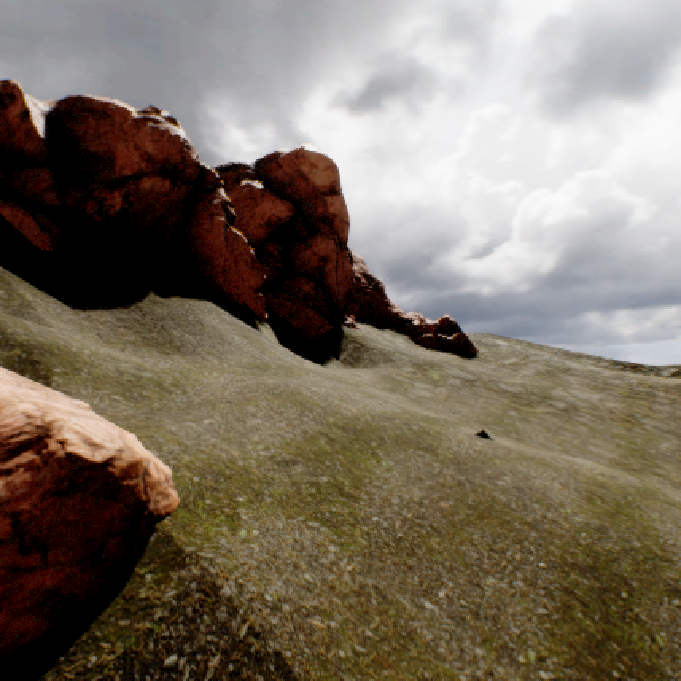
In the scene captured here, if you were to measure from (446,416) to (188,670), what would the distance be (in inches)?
423

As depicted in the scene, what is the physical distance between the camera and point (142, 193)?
1251 centimetres

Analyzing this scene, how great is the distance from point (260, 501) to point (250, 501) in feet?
0.39

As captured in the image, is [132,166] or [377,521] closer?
[377,521]

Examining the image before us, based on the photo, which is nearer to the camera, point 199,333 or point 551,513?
point 551,513

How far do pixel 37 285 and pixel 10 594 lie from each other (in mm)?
7351

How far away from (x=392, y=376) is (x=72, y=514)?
13839 mm

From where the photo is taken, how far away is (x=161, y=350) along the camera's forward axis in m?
9.48

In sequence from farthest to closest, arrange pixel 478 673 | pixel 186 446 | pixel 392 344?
pixel 392 344
pixel 186 446
pixel 478 673

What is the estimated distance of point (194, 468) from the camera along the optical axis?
16.6 feet

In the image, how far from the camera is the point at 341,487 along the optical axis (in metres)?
6.06

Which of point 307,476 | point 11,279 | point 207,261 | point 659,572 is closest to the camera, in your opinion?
point 307,476

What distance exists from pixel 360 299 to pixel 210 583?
74.0 feet

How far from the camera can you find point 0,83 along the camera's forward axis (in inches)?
463

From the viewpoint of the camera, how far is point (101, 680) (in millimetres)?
2884

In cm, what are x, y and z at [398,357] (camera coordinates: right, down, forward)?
(207, 65, 1934)

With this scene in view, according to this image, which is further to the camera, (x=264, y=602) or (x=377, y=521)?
(x=377, y=521)

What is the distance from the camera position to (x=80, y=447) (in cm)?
381

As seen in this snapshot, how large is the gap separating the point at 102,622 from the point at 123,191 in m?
11.4

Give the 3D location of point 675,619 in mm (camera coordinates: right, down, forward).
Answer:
(3711, 3140, 6065)

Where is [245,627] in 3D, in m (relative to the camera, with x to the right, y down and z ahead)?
(-0.67, 2.01, 3.46)

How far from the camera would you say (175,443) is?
5506mm

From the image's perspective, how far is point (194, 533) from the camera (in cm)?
407
